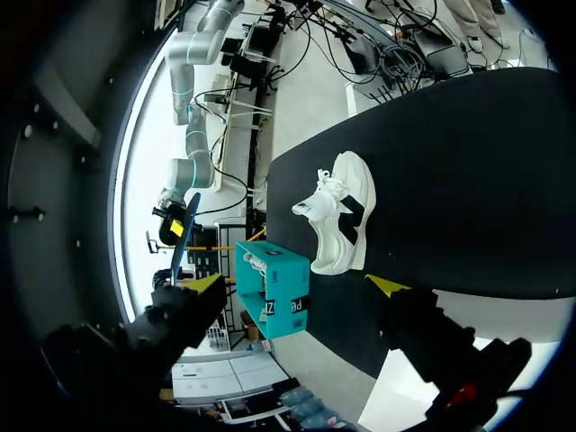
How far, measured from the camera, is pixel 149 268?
2.539 m

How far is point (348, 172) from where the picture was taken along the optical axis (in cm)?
41.3

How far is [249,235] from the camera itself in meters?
3.409

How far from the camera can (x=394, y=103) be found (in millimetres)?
335

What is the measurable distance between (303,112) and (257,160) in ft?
5.128

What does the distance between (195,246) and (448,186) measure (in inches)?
115.32

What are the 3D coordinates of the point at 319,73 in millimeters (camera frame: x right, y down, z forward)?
(323, -1628, 1788)

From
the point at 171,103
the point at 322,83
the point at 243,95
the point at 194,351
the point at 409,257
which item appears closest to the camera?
the point at 409,257

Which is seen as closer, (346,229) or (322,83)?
(346,229)

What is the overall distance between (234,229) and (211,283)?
3.377 metres

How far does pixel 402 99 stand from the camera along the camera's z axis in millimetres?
313

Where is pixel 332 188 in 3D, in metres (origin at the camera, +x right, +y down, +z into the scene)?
(0.087, -0.050, 0.404)

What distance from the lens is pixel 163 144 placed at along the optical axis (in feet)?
8.624

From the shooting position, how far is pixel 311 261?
0.606 metres

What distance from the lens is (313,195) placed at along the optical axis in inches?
15.86

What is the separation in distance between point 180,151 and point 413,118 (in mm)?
3453

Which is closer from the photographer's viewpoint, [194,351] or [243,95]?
[194,351]

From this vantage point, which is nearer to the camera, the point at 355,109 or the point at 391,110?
the point at 391,110

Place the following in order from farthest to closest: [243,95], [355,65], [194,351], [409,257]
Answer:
[243,95] > [194,351] > [355,65] > [409,257]

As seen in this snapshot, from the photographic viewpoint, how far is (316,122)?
187.2 centimetres

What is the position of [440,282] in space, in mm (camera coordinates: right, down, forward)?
(270, 129, 249)

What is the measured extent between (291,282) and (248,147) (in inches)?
134.97

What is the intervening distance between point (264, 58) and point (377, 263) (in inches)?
163.00
